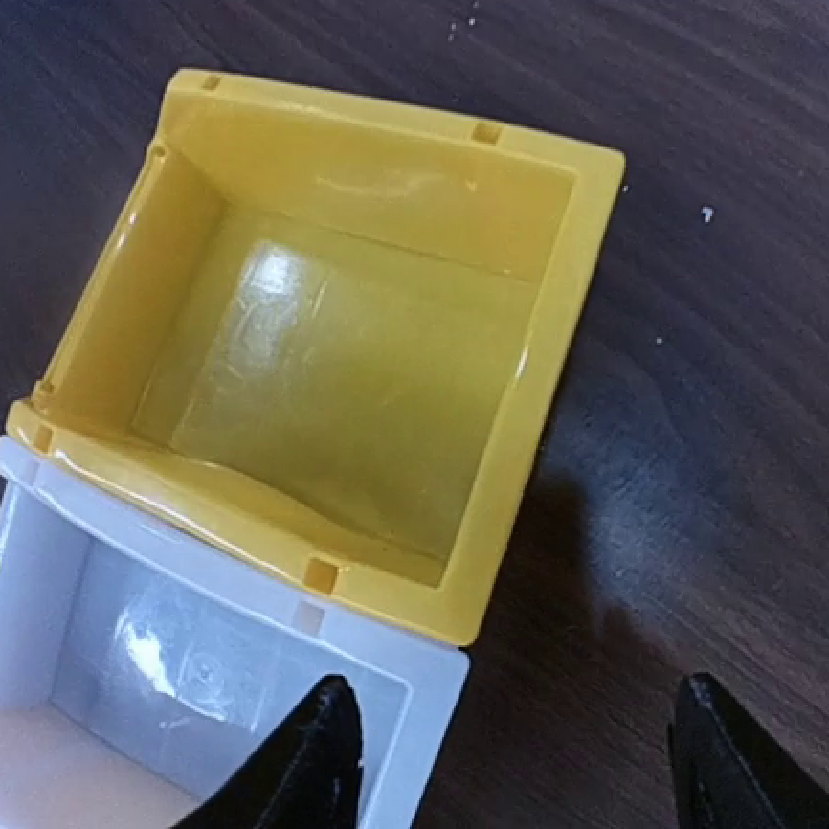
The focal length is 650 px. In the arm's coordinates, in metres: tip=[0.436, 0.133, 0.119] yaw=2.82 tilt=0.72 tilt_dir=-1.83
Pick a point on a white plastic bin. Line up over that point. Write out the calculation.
White plastic bin: pixel (136, 657)
Where the gripper would land: (534, 637)
Gap right in the image ≈ -0.148 m
Gap up in the image ≈ -0.019 m
Image right, in the arm's axes = (cos(yaw), sin(yaw)) = (cos(2.82), sin(2.82)) = (-0.949, 0.316)
Image up, in the arm's axes = (-sin(yaw), cos(yaw)) = (-0.316, -0.949)
Move = gap right · image right + gap up · image up = -0.148 · (-0.949, 0.316) + (-0.019) · (-0.316, -0.949) = (0.146, -0.029) m
New position = tip + move = (0.436, 0.133) + (0.146, -0.029) = (0.582, 0.104) m
Length of the move = √(0.146² + (-0.029)²) = 0.149 m
Lined up before the move (within 0.02 m)? 0.149 ≥ 0.02, so no
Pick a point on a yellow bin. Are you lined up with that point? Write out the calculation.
Yellow bin: pixel (307, 364)
Where the gripper would land: (534, 637)
Gap right in the image ≈ -0.078 m
Gap up in the image ≈ 0.093 m
Image right, in the arm's axes = (cos(yaw), sin(yaw)) = (cos(2.82), sin(2.82)) = (-0.949, 0.316)
Image up, in the arm's axes = (-sin(yaw), cos(yaw)) = (-0.316, -0.949)
Move = gap right · image right + gap up · image up = -0.078 · (-0.949, 0.316) + 0.093 · (-0.316, -0.949) = (0.045, -0.113) m
New position = tip + move = (0.436, 0.133) + (0.045, -0.113) = (0.481, 0.020) m
Length of the move = √(0.045² + (-0.113)²) = 0.122 m
Lined up (within 0.02 m)? 0.122 ≥ 0.02, so no
